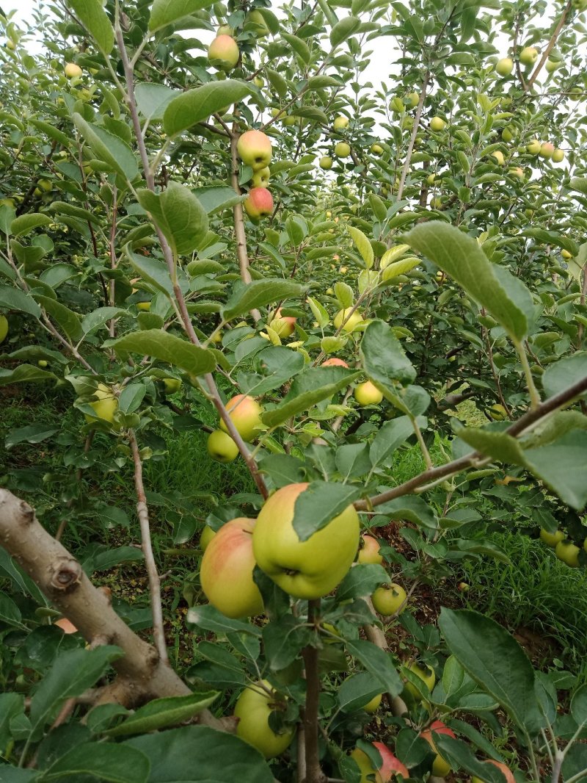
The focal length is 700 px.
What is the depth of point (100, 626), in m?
0.463
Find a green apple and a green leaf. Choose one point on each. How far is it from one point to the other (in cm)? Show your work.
Green apple: at (307, 554), depth ≈ 45.4 cm
Green leaf: at (476, 273), depth ≈ 38.4 cm
Difference across the image ≈ 19.5 cm
Depth difference = 45.4 - 38.4 = 7.0 cm
Straight-line distance = sqrt(difference across the image^2 + depth difference^2) = sqrt(19.5^2 + 7.0^2) = 20.7 cm
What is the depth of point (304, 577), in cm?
47.3
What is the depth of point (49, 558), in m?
0.437
